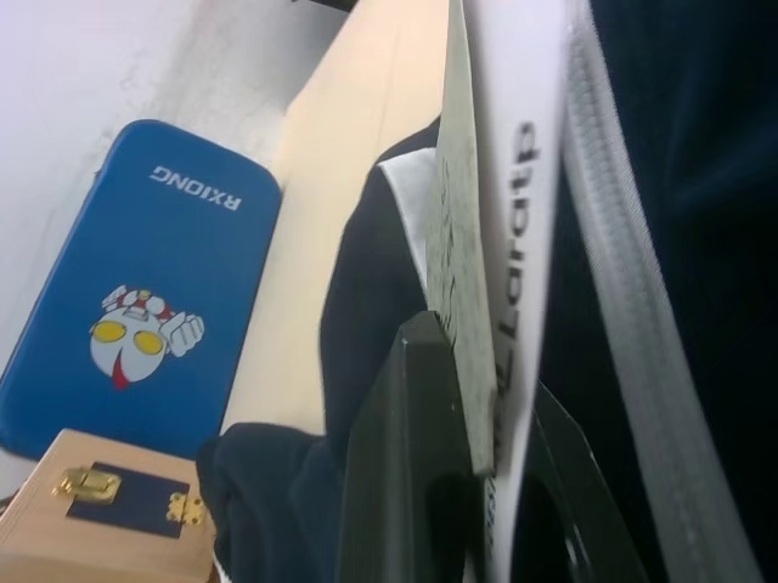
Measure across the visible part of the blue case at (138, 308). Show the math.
Physical size ≈ 18.5 cm
Opposite edges: (53, 271), (240, 353)
Size in pixels = sqrt((240 - 53)^2 + (353 - 271)^2) = 204 px
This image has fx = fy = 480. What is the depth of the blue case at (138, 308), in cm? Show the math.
Distance from the camera = focal length * physical size / size in pixels = 480 * 18.5 / 204 = 43.5 cm
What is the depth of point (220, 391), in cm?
47.5
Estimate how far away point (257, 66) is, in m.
0.81
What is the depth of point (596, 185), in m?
0.09
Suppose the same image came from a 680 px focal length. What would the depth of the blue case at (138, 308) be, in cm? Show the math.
Distance from the camera = focal length * physical size / size in pixels = 680 * 18.5 / 204 = 61.7 cm
